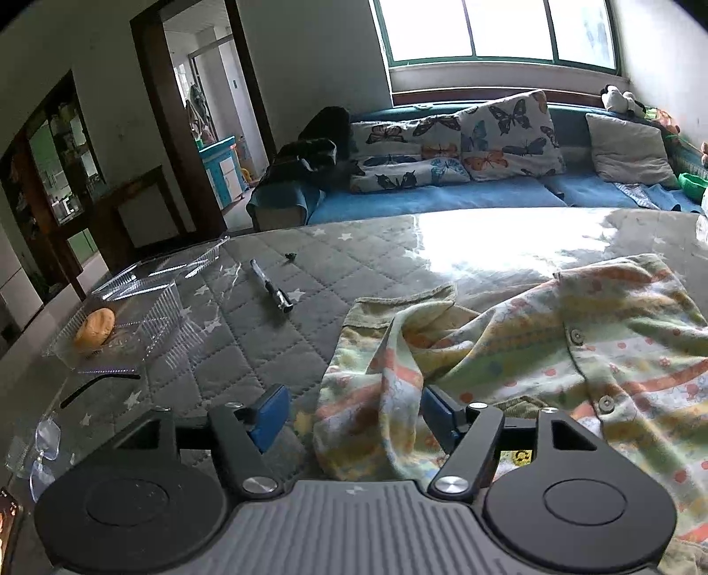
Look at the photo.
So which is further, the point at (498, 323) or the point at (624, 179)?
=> the point at (624, 179)
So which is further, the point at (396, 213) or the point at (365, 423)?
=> the point at (396, 213)
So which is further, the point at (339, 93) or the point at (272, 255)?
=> the point at (339, 93)
